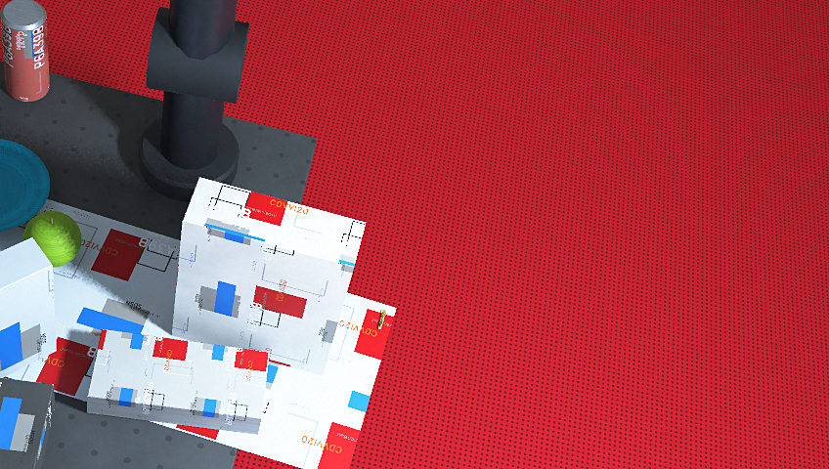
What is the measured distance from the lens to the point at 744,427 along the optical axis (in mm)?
2278

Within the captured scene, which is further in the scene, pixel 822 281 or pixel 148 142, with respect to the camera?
pixel 822 281

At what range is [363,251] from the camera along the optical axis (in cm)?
233.7

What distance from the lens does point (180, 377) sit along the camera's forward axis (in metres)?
1.38

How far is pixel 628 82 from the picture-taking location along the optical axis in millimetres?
2736

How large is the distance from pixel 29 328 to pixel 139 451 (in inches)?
6.84

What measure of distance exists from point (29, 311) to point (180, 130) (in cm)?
29.7

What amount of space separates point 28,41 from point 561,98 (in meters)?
1.38

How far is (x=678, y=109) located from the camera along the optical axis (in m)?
2.72

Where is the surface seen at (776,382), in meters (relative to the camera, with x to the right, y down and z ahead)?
(0.664, 0.272, 2.350)

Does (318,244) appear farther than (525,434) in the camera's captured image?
No

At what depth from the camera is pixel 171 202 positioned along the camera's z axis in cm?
156.3

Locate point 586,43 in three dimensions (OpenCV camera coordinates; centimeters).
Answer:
(37.2, -41.5, 278.2)

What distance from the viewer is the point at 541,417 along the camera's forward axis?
220.6 cm

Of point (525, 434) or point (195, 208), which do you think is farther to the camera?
point (525, 434)

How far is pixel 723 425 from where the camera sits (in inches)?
89.44

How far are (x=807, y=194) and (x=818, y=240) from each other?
117mm

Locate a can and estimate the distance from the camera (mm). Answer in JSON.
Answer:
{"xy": [24, 49], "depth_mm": 1530}
